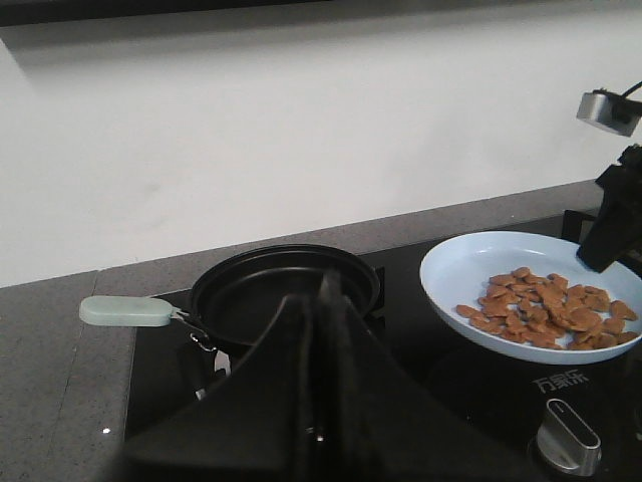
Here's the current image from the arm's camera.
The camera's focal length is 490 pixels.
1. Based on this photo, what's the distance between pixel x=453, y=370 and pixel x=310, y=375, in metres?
0.388 m
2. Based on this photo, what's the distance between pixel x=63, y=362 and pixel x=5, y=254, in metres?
0.209 m
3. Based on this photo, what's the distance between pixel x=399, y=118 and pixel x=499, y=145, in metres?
0.177 m
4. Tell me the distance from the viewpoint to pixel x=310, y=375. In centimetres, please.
9.4 cm
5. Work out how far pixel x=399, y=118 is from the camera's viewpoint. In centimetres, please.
69.3 cm
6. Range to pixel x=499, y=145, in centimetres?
75.9 cm
